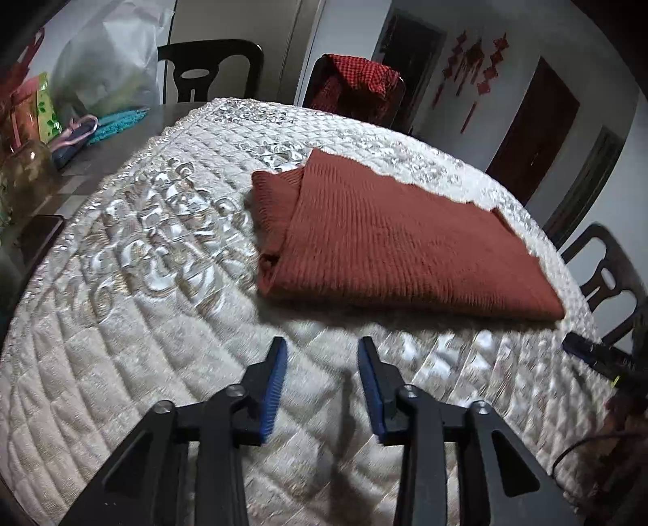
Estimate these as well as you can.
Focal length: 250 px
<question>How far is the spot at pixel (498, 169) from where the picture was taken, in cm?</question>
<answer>188.0</answer>
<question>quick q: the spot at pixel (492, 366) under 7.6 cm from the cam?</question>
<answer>no</answer>
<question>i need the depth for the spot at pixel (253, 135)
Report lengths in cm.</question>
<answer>31.0</answer>
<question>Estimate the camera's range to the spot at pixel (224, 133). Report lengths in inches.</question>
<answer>11.9</answer>
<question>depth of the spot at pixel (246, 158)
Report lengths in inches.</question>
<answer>10.2</answer>
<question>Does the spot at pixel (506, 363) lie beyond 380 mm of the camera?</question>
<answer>no</answer>
